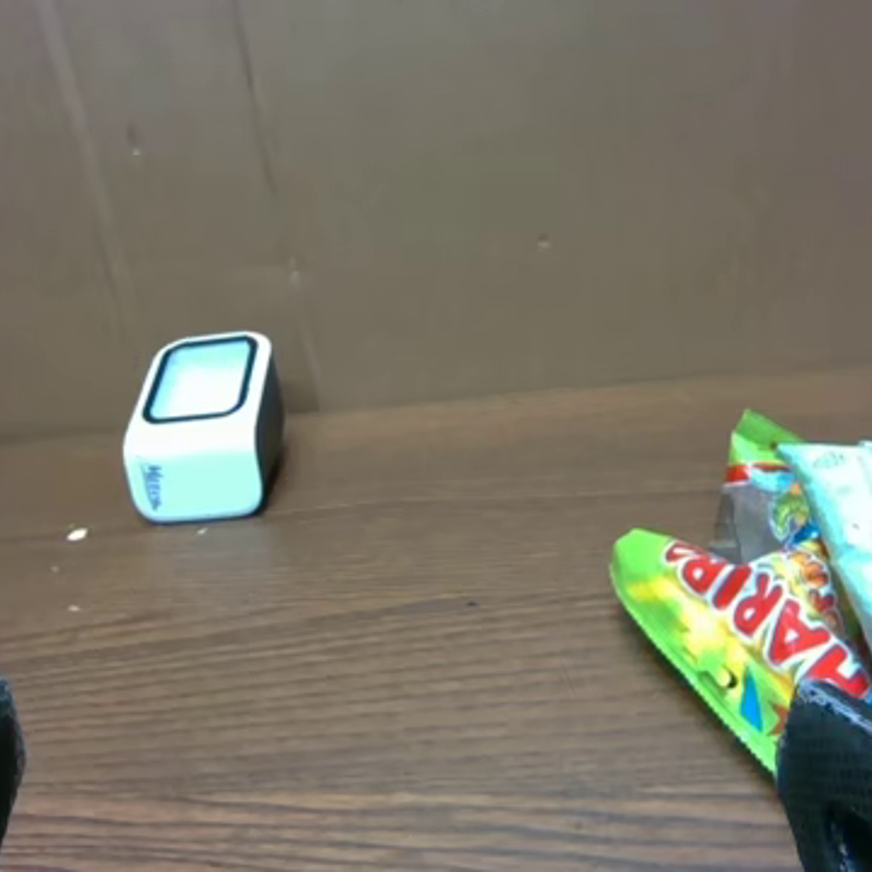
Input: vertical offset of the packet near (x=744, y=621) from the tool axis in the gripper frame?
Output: 119 mm down.
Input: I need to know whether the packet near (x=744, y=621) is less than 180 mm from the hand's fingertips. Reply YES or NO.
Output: NO.
